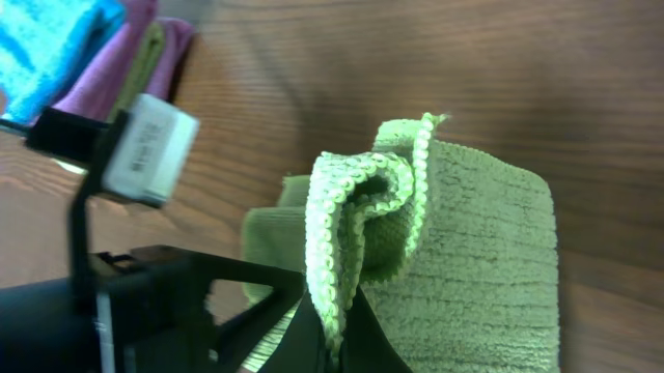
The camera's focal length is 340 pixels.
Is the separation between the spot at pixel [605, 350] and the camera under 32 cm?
yes
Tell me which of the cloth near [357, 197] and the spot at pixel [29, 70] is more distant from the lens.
spot at pixel [29, 70]
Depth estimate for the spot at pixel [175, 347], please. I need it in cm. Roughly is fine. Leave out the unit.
12
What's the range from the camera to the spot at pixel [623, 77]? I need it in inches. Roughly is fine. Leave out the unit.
6
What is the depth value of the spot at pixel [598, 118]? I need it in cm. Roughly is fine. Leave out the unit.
16
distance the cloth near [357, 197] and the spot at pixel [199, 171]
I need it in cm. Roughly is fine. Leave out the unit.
23
